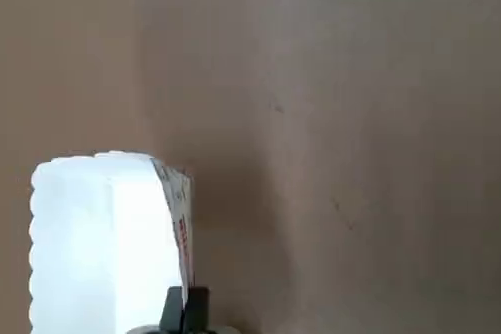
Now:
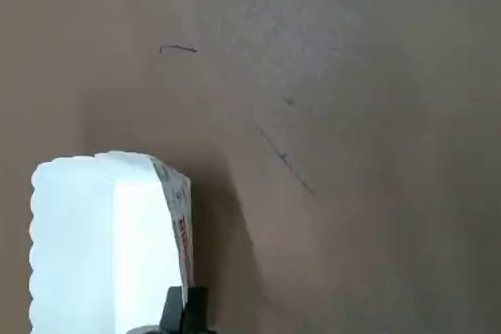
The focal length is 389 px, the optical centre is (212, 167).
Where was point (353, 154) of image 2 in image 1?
[392, 213]
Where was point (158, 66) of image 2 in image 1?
[250, 115]
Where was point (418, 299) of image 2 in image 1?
[417, 318]
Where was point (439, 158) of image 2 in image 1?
[454, 228]
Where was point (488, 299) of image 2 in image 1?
[466, 326]
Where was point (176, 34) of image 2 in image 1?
[270, 94]
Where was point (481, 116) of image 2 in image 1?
[489, 206]
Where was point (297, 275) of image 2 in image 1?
[332, 288]
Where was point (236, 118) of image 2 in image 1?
[307, 169]
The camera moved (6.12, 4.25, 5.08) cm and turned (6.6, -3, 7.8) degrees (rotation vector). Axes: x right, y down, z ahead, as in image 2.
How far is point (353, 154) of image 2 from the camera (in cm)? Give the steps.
Match in image 1: (392, 213)
Lens distortion: small
Corrected for the turn = (392, 213) rotated by (-6.6, 3, -7.8) degrees = (429, 233)
Shift in y = 233 - 154 = 79 px
Pixels from centre = 233 - 167 = 66 px
Depth = (focal length * move down - pixels from centre * move ahead) / shift = (389 * 4.25 - 66 * 5.08) / 79 = (1653.25 - 335.28) / 79 = 1317.97 / 79 = 16.7 cm
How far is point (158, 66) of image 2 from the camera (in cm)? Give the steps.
Match in image 1: (250, 115)
Lens distortion: small
Corrected for the turn = (250, 115) rotated by (-6.6, 3, -7.8) degrees = (266, 154)
Shift in x = 266 - 158 = 108 px
Pixels from centre = 266 - 212 = 54 px
Depth = (focal length * move right - pixels from centre * move ahead) / shift = (389 * 6.12 - 54 * 5.08) / 108 = (2380.68 - 274.32) / 108 = 2106.36 / 108 = 19.5 cm
